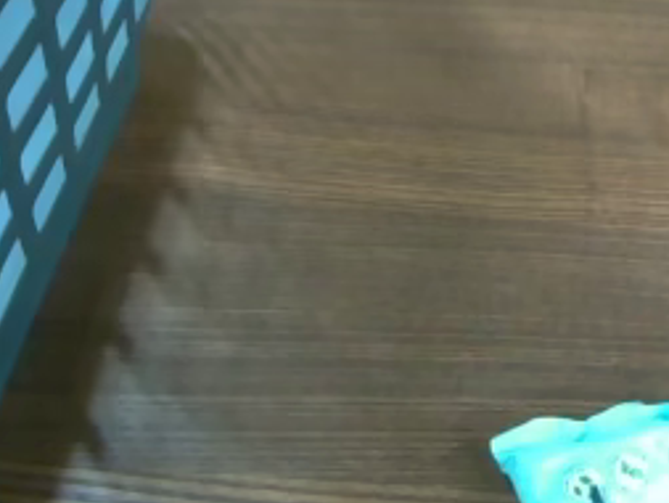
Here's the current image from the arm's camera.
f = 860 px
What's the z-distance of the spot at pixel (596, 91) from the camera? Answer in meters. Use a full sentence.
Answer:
From where the picture was taken, the spot at pixel (596, 91) is about 0.397 meters away.
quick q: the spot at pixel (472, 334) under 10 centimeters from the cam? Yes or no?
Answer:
no
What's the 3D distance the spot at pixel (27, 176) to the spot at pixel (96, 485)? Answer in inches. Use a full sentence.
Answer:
As the crow flies, the spot at pixel (27, 176) to the spot at pixel (96, 485) is 3.9 inches.
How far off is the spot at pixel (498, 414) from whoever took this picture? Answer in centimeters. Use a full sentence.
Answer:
Relative to the camera, the spot at pixel (498, 414) sits at a depth of 29.5 centimeters.
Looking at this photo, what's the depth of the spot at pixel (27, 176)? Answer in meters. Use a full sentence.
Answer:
From the viewpoint of this photo, the spot at pixel (27, 176) is 0.272 meters away.
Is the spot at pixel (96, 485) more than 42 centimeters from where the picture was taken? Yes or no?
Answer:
no
